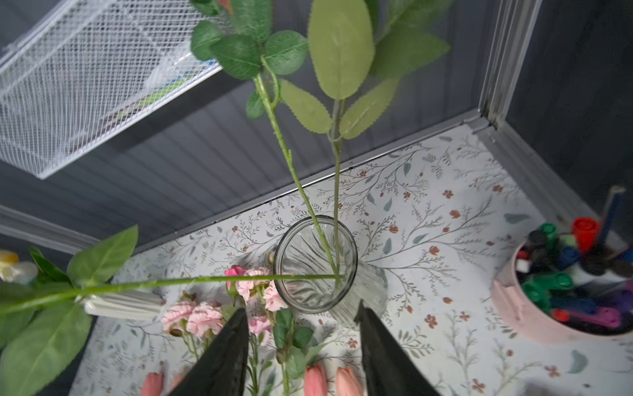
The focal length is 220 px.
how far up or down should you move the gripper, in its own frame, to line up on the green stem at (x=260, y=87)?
up by 79 millimeters
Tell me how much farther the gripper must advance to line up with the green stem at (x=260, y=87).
around 158 millimeters
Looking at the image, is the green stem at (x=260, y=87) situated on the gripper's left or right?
left
